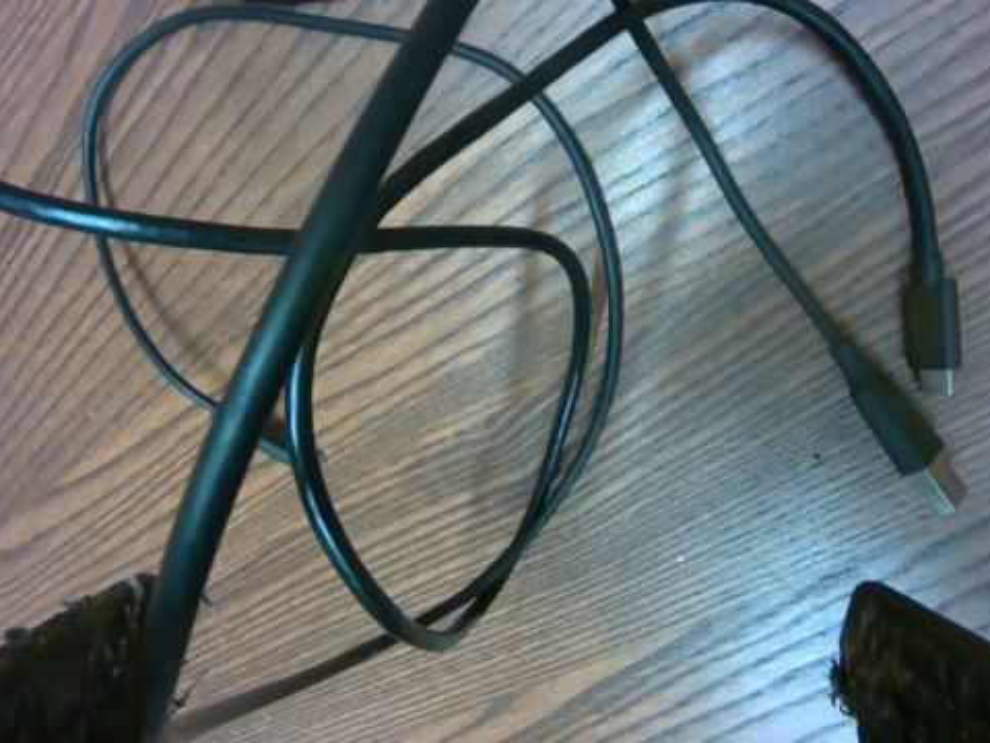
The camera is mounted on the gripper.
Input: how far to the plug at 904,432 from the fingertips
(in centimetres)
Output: 13.1 cm.
